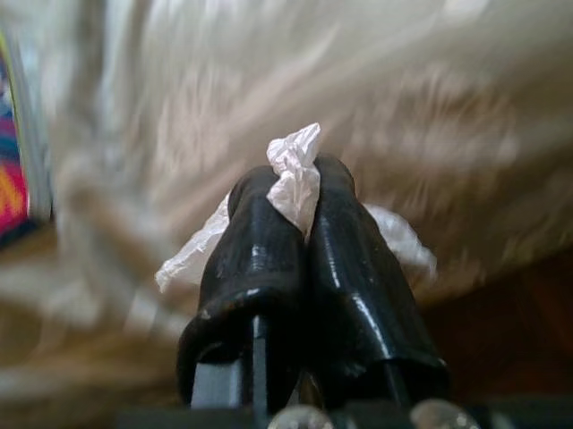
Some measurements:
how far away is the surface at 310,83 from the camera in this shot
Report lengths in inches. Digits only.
7.3

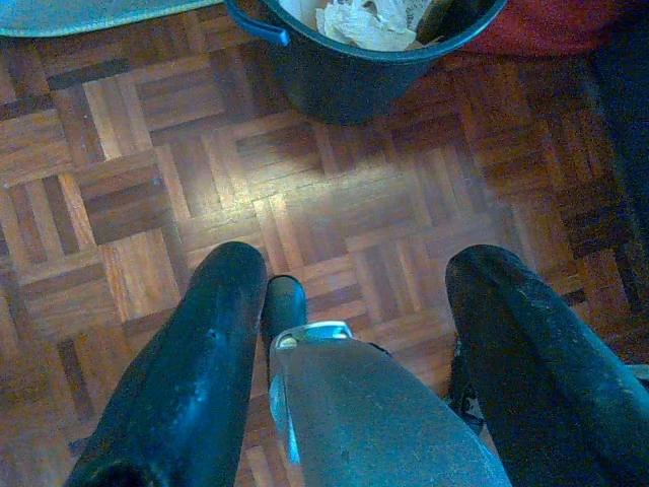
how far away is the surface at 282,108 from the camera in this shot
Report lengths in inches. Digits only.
25.5

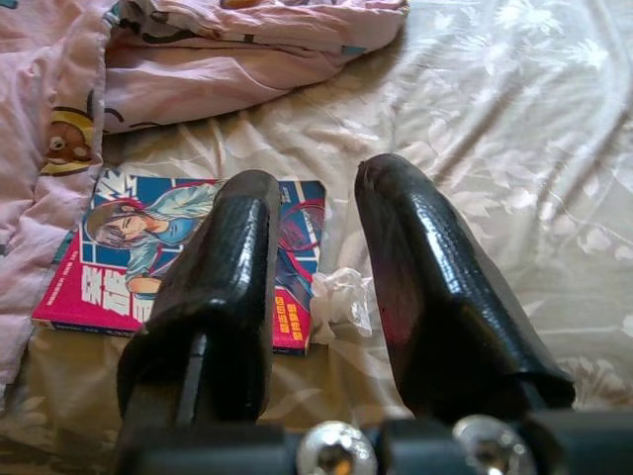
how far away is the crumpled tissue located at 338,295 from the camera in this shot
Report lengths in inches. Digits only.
10.5

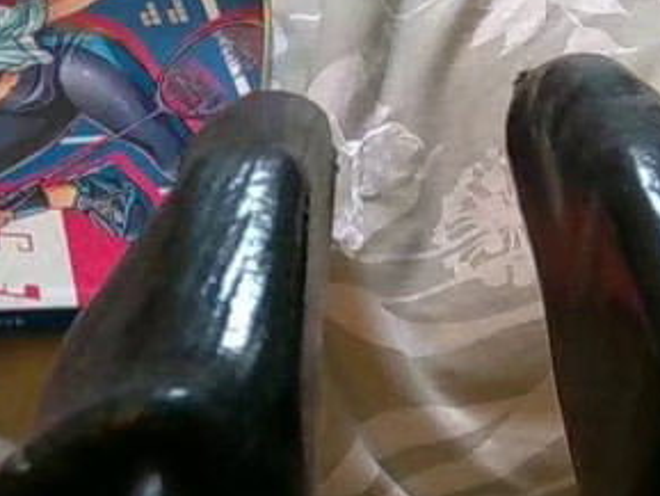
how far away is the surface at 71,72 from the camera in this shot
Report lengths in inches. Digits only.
14.1

